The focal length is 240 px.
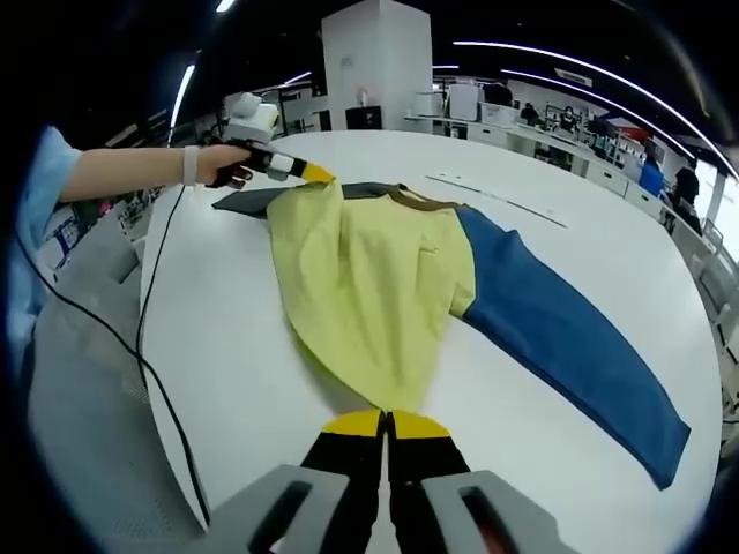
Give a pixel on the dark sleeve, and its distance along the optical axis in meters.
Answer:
[249,200], 0.440 meters

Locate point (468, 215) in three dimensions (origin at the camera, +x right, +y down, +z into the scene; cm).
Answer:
(11.6, -11.1, 30.5)

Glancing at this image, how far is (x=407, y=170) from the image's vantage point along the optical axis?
0.491m

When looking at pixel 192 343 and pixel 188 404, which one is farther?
pixel 192 343

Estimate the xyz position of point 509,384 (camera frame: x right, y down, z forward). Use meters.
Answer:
(0.091, 0.064, 0.150)

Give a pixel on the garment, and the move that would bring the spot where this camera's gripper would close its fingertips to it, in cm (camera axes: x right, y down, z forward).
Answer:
[370, 276], offset (-2.1, -7.1, 6.4)

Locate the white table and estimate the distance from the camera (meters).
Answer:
(232,381), 0.160 meters

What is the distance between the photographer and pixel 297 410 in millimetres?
146

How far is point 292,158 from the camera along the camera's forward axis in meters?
0.278

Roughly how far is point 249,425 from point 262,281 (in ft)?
0.516

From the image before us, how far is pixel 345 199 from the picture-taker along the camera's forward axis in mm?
374

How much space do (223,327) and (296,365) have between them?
0.317 feet

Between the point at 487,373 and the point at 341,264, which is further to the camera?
the point at 341,264

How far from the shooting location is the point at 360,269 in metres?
0.196

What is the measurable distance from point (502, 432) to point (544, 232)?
29.6 centimetres

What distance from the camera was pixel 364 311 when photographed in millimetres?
170

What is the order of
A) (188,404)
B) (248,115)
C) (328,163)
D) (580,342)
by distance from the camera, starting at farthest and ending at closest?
1. (328,163)
2. (248,115)
3. (580,342)
4. (188,404)

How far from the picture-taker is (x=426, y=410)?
144 millimetres

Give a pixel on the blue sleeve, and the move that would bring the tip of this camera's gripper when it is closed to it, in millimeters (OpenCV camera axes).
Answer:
(579, 346), offset (161, -11, 32)

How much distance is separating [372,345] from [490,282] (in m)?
0.133

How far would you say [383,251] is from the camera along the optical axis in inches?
7.93

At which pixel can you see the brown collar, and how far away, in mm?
(420,201), 334 mm
